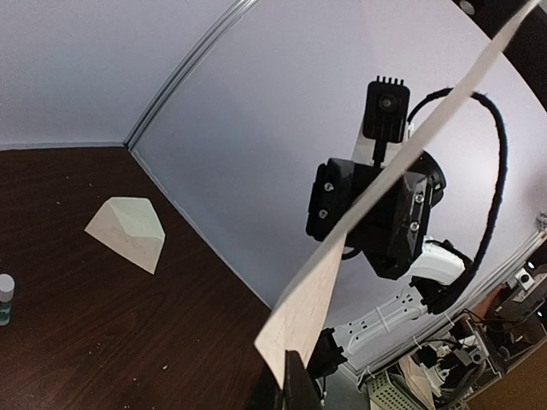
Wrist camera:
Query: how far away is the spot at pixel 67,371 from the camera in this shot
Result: 26.3 cm
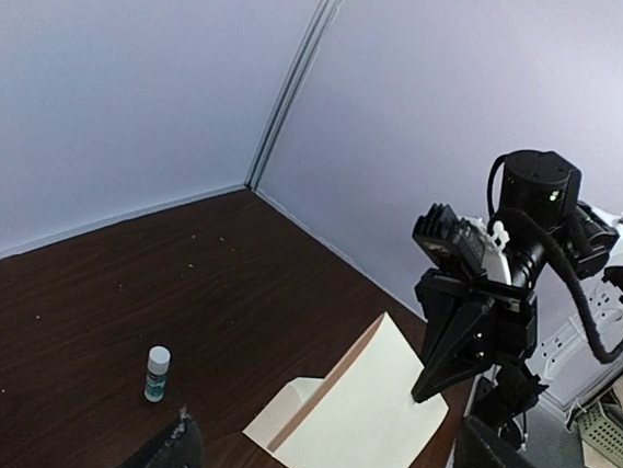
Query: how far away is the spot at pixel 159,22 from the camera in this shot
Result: 49.0 cm
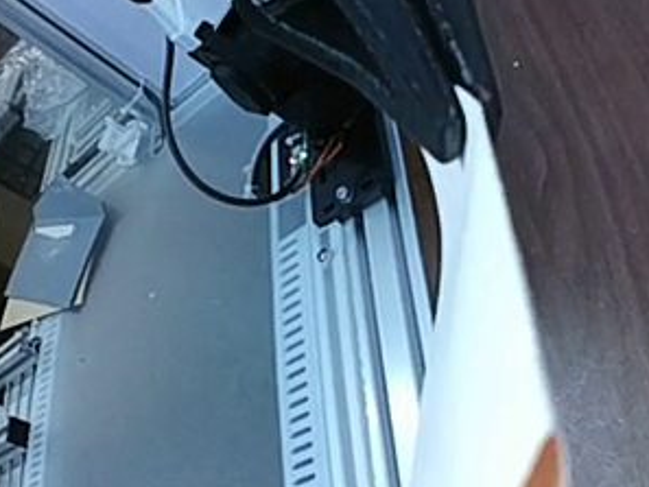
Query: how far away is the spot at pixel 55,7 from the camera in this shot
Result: 73.0 cm
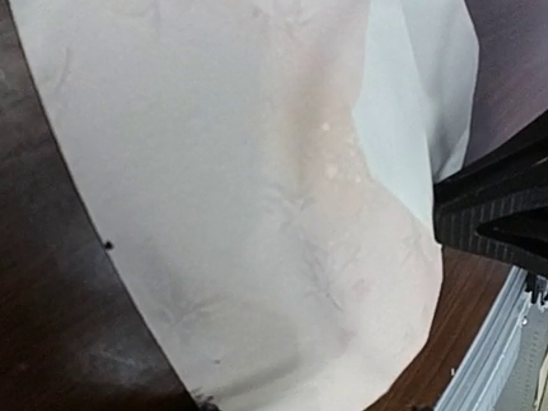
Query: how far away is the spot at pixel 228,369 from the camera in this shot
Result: 9.8 cm
